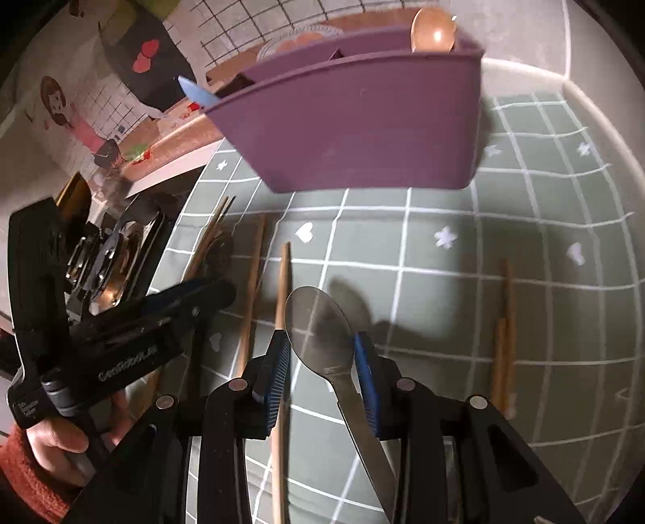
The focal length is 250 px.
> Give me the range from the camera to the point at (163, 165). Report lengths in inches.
16.8 inches
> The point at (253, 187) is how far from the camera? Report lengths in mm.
238 millimeters
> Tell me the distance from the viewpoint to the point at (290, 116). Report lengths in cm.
13.2 centimeters
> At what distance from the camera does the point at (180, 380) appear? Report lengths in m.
0.169 meters
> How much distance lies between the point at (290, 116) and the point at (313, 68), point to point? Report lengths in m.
0.040 meters
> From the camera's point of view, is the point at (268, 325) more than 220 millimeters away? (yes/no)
No
